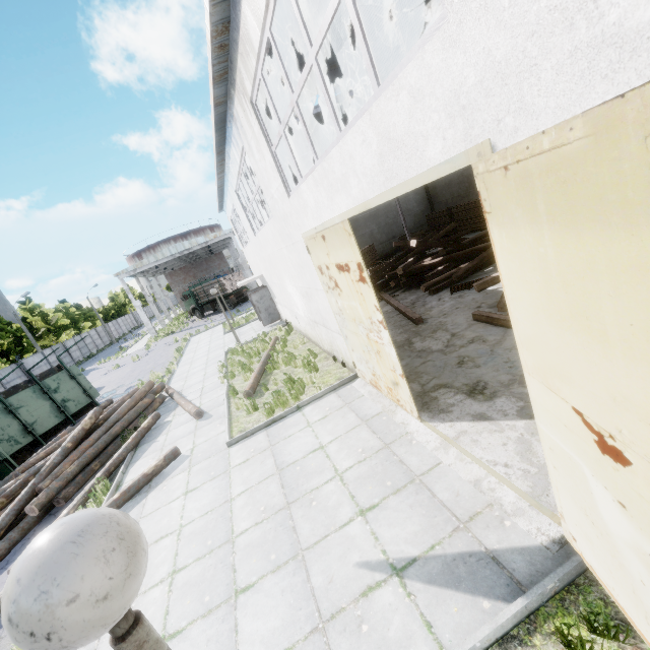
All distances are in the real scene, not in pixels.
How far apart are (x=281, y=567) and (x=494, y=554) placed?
275cm

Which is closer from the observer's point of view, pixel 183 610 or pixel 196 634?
pixel 196 634

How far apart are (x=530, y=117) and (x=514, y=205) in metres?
0.53

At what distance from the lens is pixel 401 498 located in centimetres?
479

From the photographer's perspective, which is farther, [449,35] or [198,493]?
[198,493]

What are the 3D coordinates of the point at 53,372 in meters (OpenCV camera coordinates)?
(-13.21, 2.30, 15.80)

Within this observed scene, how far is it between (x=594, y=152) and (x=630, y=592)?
3.22 m

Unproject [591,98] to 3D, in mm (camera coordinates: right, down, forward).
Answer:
(1406, -1197, 1714)

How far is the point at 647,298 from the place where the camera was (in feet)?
4.54

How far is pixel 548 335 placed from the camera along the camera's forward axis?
2.26 m

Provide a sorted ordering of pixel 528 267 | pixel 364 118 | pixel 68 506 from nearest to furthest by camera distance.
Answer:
pixel 528 267
pixel 364 118
pixel 68 506

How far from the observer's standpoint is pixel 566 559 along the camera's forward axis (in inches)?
132

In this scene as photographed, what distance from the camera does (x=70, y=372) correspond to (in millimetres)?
16078

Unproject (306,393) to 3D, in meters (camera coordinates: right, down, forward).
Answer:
(-0.54, 1.95, 9.26)

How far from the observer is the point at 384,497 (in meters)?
4.92

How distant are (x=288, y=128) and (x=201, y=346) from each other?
1480 cm

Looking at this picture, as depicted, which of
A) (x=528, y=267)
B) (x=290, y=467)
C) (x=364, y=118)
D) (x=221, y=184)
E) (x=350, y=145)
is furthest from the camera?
(x=221, y=184)

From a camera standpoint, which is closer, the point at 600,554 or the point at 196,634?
the point at 600,554

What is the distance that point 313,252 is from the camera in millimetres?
7477

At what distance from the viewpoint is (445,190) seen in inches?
1008

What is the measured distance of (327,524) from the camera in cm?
486

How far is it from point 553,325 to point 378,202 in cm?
253

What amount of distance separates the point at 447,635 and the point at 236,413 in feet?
25.3
